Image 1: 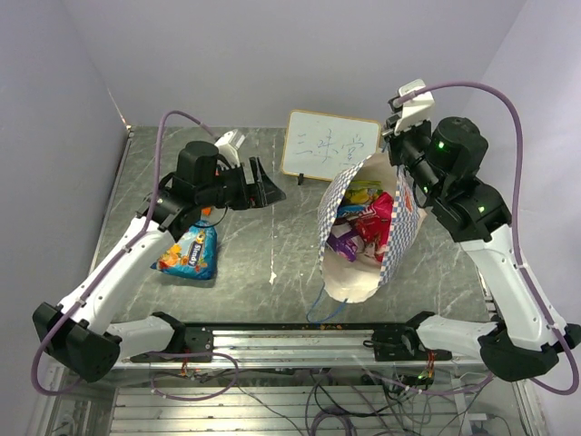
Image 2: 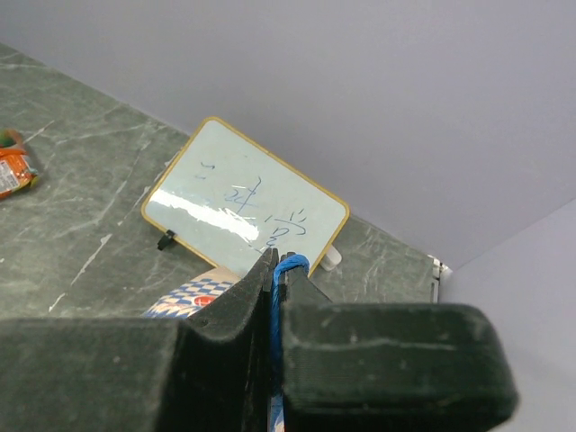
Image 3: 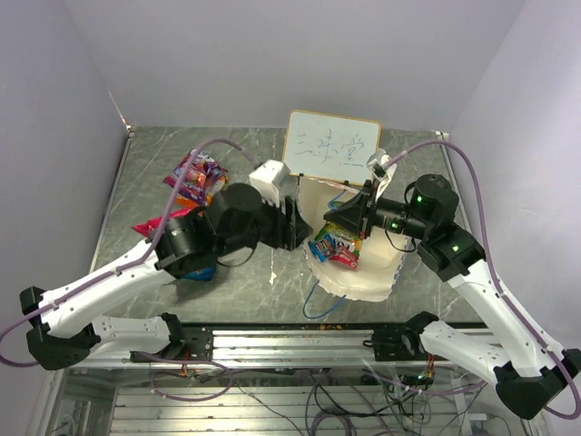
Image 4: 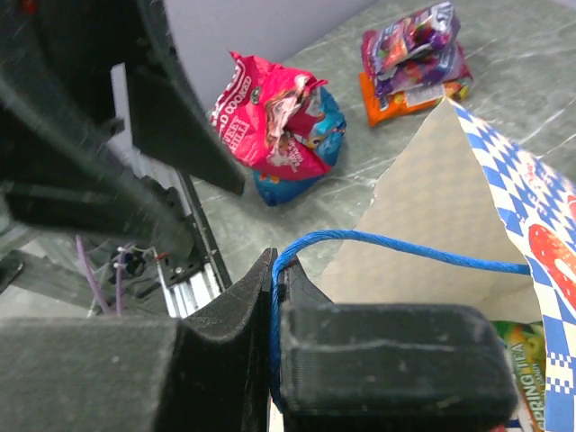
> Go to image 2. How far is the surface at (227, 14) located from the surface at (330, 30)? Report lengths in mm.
Around 164 millimeters, point to point.
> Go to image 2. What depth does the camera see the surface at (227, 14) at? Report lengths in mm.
The surface at (227, 14) sits about 539 millimeters away.
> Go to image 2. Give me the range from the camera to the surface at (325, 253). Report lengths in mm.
Estimated at 597 millimeters.
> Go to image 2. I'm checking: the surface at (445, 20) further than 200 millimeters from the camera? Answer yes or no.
yes
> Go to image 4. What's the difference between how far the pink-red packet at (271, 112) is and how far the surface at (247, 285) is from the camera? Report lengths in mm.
It's 376 millimeters farther away.
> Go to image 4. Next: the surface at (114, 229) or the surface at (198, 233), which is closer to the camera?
The surface at (114, 229) is the nearer one.
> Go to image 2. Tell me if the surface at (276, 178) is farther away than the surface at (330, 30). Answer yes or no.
yes
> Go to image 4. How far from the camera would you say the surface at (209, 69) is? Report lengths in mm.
741 millimeters or so.
